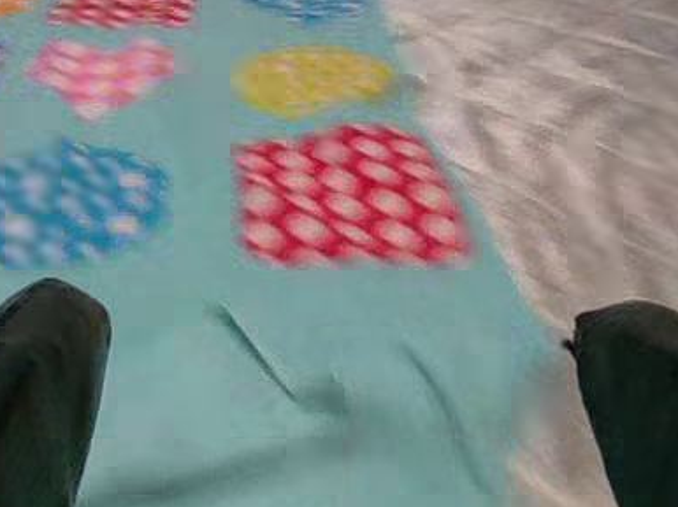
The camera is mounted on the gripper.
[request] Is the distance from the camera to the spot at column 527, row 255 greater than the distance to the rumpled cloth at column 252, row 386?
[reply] Yes.
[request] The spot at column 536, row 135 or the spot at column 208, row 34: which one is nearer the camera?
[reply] The spot at column 536, row 135.
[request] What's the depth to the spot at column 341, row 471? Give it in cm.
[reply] About 28.5 cm.
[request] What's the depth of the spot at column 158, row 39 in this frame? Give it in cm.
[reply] About 62.4 cm.
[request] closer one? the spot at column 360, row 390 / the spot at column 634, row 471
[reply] The spot at column 634, row 471.
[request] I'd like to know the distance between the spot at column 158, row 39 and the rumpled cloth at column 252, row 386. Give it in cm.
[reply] About 41.3 cm.
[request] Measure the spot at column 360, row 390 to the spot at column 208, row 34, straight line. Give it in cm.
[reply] About 43.2 cm.
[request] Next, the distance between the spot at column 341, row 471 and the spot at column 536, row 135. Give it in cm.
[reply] About 34.4 cm.
